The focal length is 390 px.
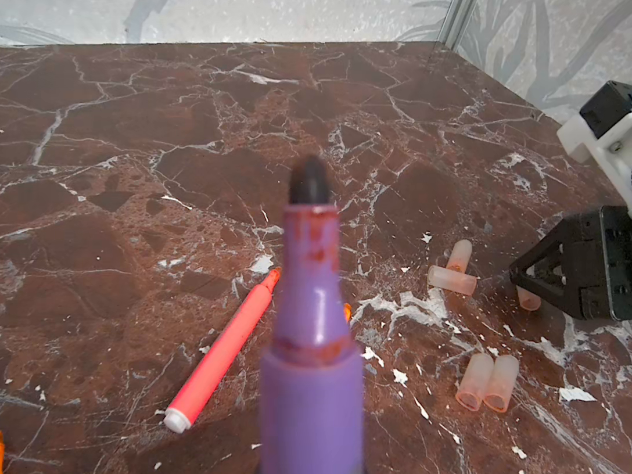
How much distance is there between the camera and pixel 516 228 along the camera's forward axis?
0.401 meters

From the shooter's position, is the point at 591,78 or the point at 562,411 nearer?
the point at 562,411

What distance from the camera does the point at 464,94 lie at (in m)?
0.615

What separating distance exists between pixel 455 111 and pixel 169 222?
437 millimetres

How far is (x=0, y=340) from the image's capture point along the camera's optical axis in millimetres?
218

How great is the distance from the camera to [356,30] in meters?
0.709

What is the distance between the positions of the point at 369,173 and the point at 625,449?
0.291 metres

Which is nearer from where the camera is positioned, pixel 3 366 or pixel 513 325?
pixel 3 366

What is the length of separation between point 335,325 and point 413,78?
2.063 feet

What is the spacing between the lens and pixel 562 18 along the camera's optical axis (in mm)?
661

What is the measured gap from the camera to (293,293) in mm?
57

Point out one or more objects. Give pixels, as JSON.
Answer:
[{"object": "purple pen", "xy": [313, 390]}]

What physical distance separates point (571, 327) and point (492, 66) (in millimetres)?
606

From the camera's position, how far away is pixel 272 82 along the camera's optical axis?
50.4cm

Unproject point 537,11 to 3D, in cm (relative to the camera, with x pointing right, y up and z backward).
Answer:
(38.0, 36.1, -68.9)

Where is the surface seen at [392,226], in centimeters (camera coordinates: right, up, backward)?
(7.1, 0.9, -36.2)

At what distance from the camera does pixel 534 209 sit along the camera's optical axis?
0.434 meters

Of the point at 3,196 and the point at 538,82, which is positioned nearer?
the point at 3,196
